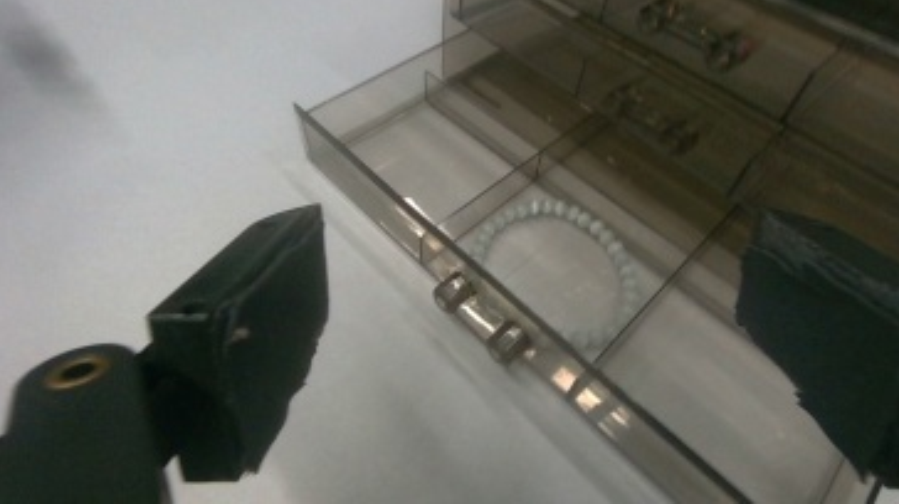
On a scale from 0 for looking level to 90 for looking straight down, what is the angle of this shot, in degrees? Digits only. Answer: 54
